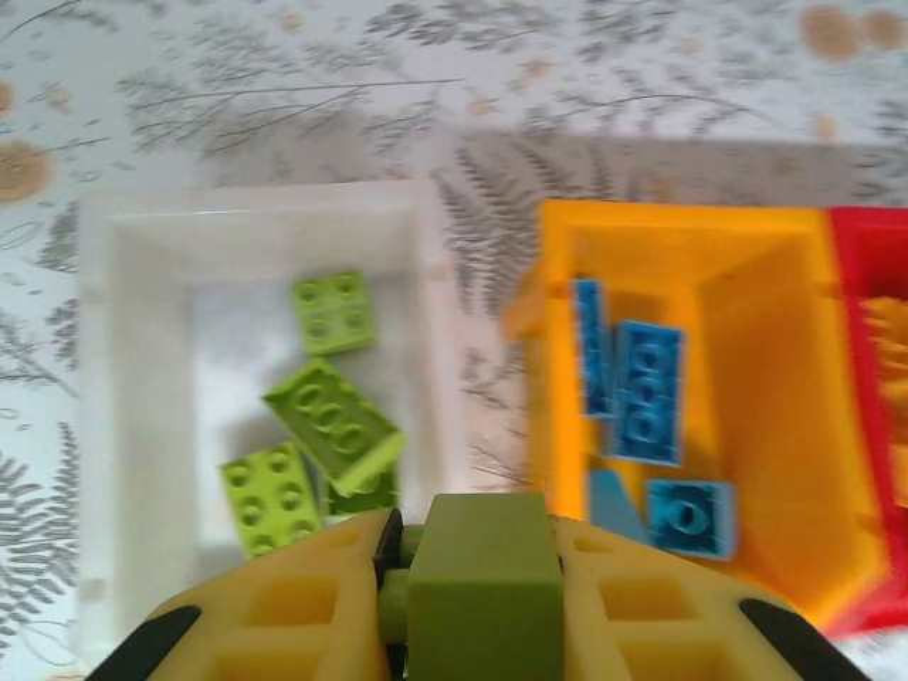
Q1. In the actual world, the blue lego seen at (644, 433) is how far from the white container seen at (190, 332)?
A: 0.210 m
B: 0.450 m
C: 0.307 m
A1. A

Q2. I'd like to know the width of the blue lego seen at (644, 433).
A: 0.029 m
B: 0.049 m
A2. A

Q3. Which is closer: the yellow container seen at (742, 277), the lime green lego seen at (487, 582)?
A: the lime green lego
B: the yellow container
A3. A

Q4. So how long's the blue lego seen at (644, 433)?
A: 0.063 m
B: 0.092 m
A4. A

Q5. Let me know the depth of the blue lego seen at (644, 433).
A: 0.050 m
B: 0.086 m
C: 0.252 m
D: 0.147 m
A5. C

